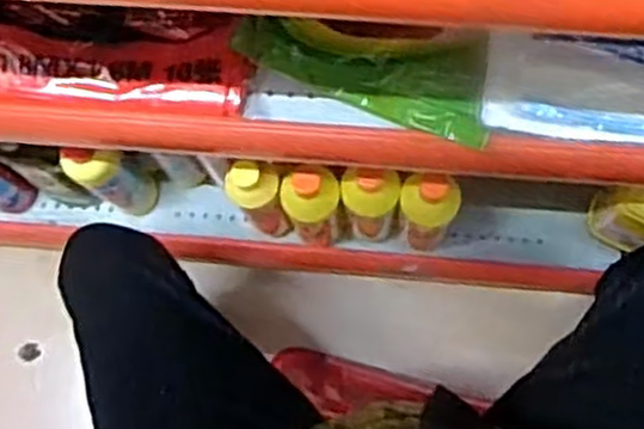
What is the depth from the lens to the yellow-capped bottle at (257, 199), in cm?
95.2
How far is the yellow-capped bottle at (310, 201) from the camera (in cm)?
95.6
